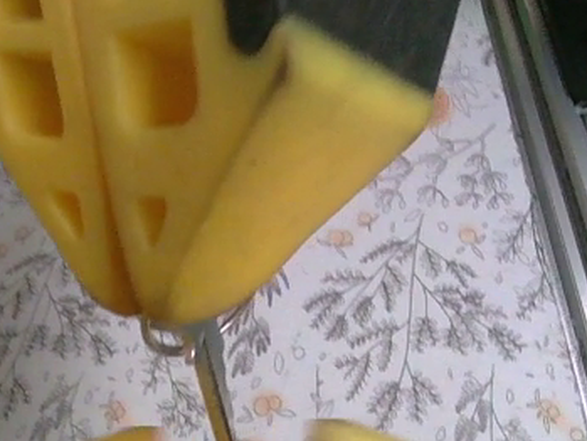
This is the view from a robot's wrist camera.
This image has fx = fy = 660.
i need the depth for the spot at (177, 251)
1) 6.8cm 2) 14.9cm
1
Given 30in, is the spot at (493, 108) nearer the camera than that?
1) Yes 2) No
1
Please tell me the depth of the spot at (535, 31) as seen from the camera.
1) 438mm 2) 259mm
1
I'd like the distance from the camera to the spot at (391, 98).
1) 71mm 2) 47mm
1
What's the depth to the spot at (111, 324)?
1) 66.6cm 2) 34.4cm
2
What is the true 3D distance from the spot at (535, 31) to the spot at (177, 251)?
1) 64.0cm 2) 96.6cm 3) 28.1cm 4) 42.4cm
4
